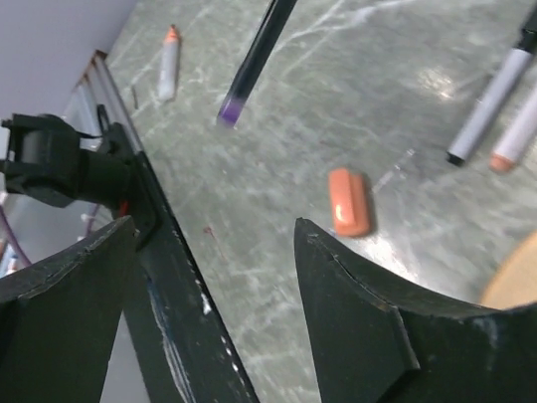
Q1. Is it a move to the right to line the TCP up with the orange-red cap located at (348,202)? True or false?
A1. True.

